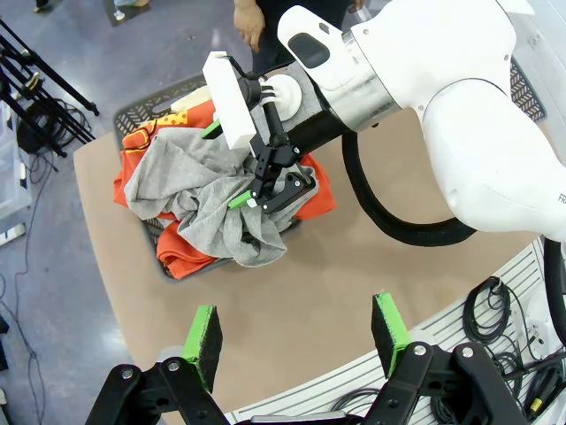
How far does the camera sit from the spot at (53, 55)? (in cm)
158.9 centimetres
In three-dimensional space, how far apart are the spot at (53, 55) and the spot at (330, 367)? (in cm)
236.9 centimetres
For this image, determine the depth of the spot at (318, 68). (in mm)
239 millimetres
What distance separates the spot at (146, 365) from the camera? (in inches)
20.0 inches
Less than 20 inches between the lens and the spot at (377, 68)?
yep
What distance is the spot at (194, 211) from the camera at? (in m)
0.408 metres
